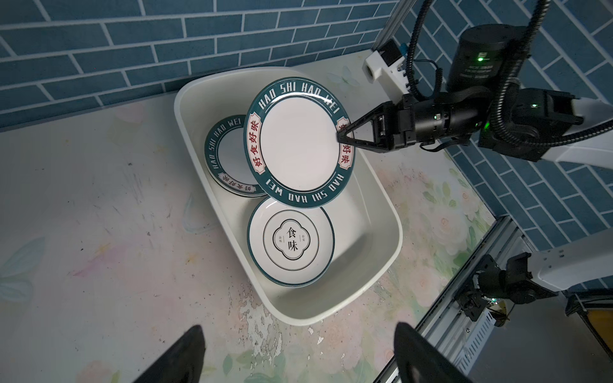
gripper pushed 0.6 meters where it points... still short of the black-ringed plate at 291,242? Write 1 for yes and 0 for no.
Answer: 0
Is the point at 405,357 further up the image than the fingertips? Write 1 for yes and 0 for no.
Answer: 0.
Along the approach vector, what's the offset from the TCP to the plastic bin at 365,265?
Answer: 0.292 meters.
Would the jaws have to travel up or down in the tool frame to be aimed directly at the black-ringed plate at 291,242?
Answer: Down.
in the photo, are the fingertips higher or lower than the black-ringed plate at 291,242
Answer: Lower.
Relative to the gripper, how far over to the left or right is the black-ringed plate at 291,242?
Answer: Left 0.009 meters.
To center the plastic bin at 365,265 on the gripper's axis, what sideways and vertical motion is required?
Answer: Right 0.145 meters and down 0.214 meters.
